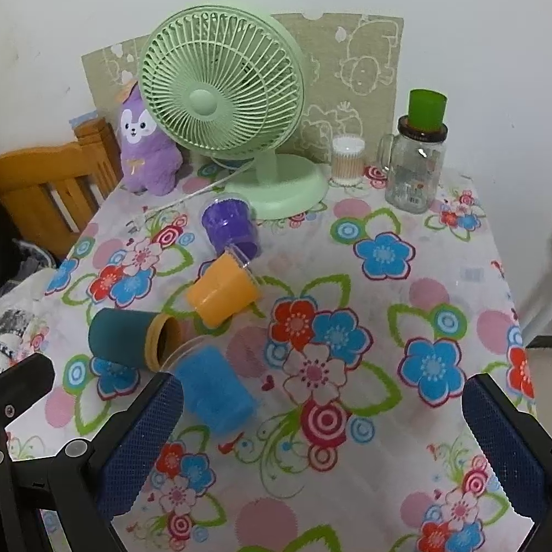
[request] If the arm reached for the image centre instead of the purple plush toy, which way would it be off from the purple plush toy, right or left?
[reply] right
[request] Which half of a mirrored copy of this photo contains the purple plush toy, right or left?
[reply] right
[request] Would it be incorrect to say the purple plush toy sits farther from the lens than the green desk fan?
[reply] no
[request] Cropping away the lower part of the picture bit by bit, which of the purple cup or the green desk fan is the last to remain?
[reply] the green desk fan
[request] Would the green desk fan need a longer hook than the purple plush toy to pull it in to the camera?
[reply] no
